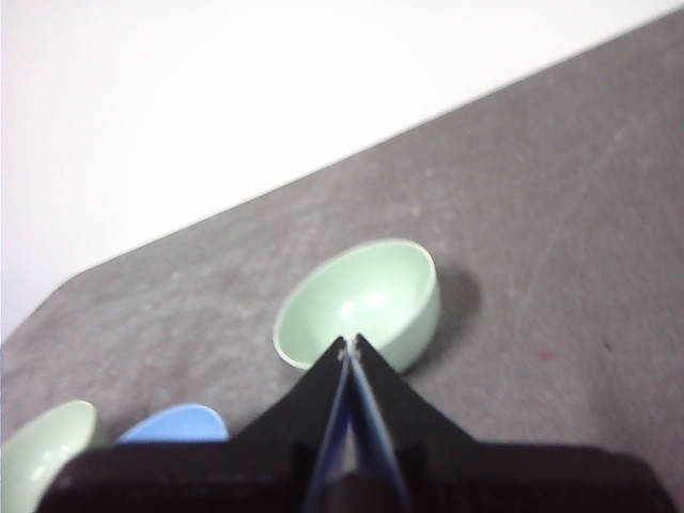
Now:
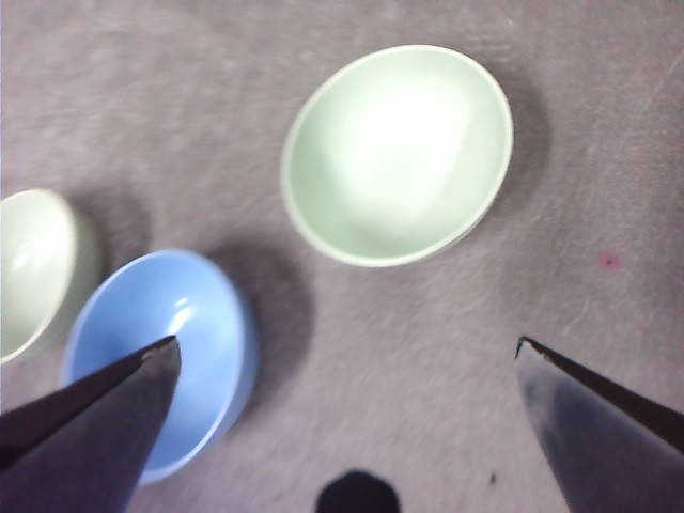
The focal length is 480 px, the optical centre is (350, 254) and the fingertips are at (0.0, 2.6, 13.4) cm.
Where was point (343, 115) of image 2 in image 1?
[325, 302]
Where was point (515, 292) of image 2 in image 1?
[478, 396]
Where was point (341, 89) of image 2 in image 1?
[321, 281]
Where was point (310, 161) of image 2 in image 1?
[300, 332]
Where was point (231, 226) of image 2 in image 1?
[230, 414]
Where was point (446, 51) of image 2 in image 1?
[393, 243]
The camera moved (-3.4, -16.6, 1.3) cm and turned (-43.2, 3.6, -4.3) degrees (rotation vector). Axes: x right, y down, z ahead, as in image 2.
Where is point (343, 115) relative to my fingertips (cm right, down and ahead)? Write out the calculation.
Same point in image 1: (325, 302)
Lens distortion: small
Corrected for the turn = (325, 302) rotated by (43.2, -3.6, 4.3) degrees = (295, -119)
Parallax in y = -119 - 115 = -234 px
Pixels from centre = -119 - 254 = -373 px
Depth = (focal length × move down - pixels from centre × move ahead) / parallax = (480 × (-16.6) - (-373) × 1.3) / (-234) = (-7968 - (-484.9)) / (-234) = -7483.1 / (-234) = 32.0 cm
Right of the camera = (x - centre x) × depth / focal length = (343 - 350) × 32.0 / 480 = -0.5 cm
Down from the camera = (y - centre y) × depth / focal length = (115 - 254) × 32.0 / 480 = -9.3 cm
From the fingertips = (right, down, depth) - fingertips = (-0.5, -9.3, 32.0) - (0.0, 2.6, 13.4) = (-0.5, -11.9, 18.6) cm
If I closed now, would that point be between the fingertips? no
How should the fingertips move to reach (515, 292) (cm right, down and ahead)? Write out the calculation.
Same point in image 1: (478, 396)
Lens distortion: small
Corrected for the turn = (478, 396) rotated by (43.2, -3.6, 4.3) degrees = (455, 23)
Parallax in y = 23 - 292 = -269 px
Pixels from centre = 23 - 254 = -231 px
Depth = (focal length × move down - pixels from centre × move ahead) / parallax = (480 × (-16.6) - (-231) × 1.3) / (-269) = (-7968 - (-300.3)) / (-269) = -7667.7 / (-269) = 28.5 cm
Right of the camera = (x - centre x) × depth / focal length = (515 - 350) × 28.5 / 480 = 9.8 cm
Down from the camera = (y - centre y) × depth / focal length = (292 - 254) × 28.5 / 480 = 2.3 cm
From the fingertips = (right, down, depth) - fingertips = (9.8, 2.3, 28.5) - (0.0, 2.6, 13.4) = (9.8, -0.3, 15.1) cm
If I closed now, would that point be between the fingertips? no
